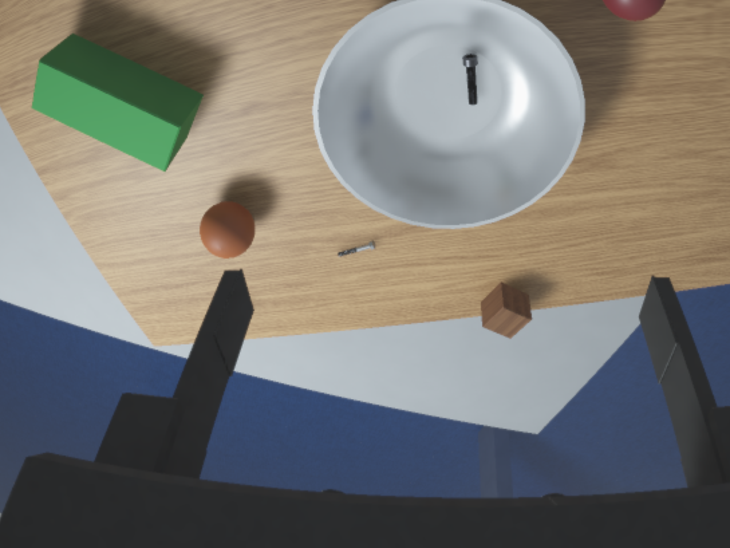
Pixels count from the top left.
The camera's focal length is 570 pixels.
- How much does the wrist need to advance for the fingertips to be even with the bolt at pixel (470, 73) (mm)? Digits only.
= 224
- find the forward offset of the bowl at pixel (427, 121) from the fingertips along the gripper's pointing direction
Measure in mm. Digits only.
= 232
- Based on this wrist cam shot, is the bolt at pixel (470, 73) left of where the TCP is now? Return a boolean.
= False
- you're the gripper. is the bolt at pixel (356, 249) less than 200mm from your fingertips? Return a boolean.
= False
- Do we move right or left to line up with the cube at pixel (505, 310)?
= right
- How far ahead, along the approach direction, is the cube at pixel (505, 310) from the gripper fingers (mm)? Digits only.
= 215
- Depth reading at the block at pixel (115, 101) (mm)? Digits only.
= 306
